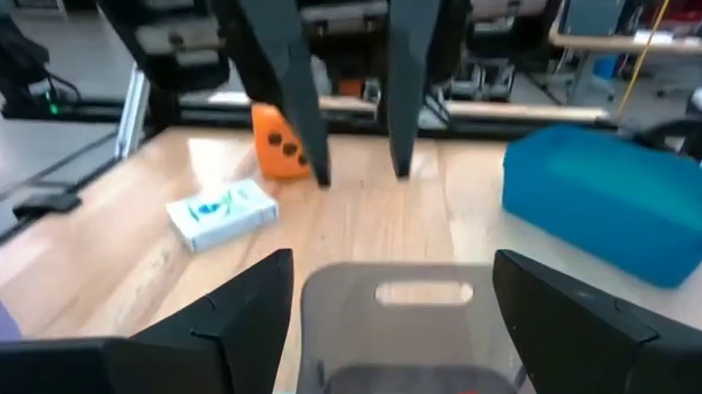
which of the point at 20,215 and the point at 343,8 does the camera see from farther away
The point at 20,215 is the more distant one.
Depth estimate for the point at 191,174, please.
Close to 481 mm.
The point at 483,48 or the point at 208,99: which one is farther away from the camera?
The point at 208,99 is the more distant one.
